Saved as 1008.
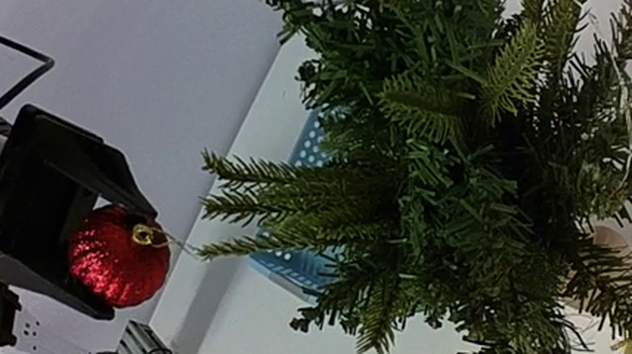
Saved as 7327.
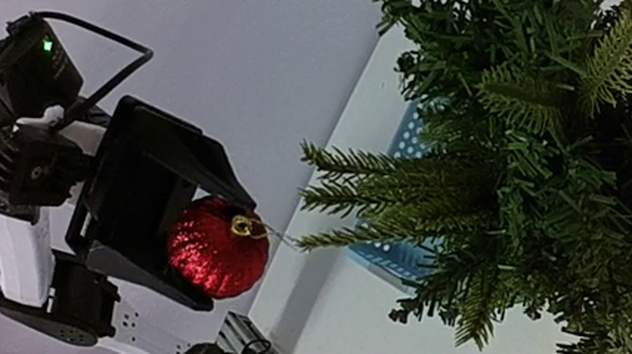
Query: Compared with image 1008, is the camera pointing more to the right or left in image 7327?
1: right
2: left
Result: 2
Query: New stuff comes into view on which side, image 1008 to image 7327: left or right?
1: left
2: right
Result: 1
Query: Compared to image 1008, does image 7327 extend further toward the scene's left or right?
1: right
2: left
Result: 2
